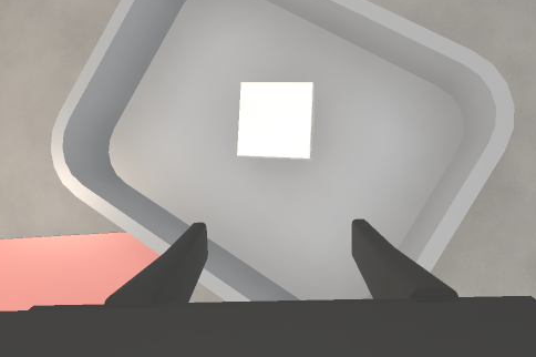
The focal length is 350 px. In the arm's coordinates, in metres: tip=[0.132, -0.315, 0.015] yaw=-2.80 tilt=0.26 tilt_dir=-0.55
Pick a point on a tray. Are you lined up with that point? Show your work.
Tray: pixel (271, 216)
Spot straight below the gripper: (296, 220)
Error right in the picture: about -0.015 m
Error up in the picture: about 0.002 m
Picture right, in the arm's axes = (cos(yaw), sin(yaw)) = (cos(-2.80), sin(-2.80)) = (-0.942, -0.335)
Picture up, in the arm's axes = (-sin(yaw), cos(yaw)) = (0.335, -0.942)
Move = error right * picture right + error up * picture up = -0.015 * (-0.942, -0.335) + 0.002 * (0.335, -0.942) = (0.015, 0.003) m
Target = tip + move = (0.132, -0.315) + (0.015, 0.003) = (0.147, -0.312) m
Length of the move = sqrt(0.015^2 + 0.003^2) = 0.015 m
Lined up (within 0.02 m)? 0.015 < 0.02, so yes
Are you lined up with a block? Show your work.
Block: pixel (276, 120)
Spot straight below the gripper: (296, 220)
Error right in the picture: about -0.007 m
Error up in the picture: about 0.058 m
Picture right, in the arm's axes = (cos(yaw), sin(yaw)) = (cos(-2.80), sin(-2.80)) = (-0.942, -0.335)
Picture up, in the arm's axes = (-sin(yaw), cos(yaw)) = (0.335, -0.942)
Move = error right * picture right + error up * picture up = -0.007 * (-0.942, -0.335) + 0.058 * (0.335, -0.942) = (0.026, -0.052) m
Target = tip + move = (0.132, -0.315) + (0.026, -0.052) = (0.158, -0.367) m
Length of the move = sqrt(0.026^2 + (-0.052)^2) = 0.058 m
Lined up (within 0.02 m)? 0.058 >= 0.02, so no
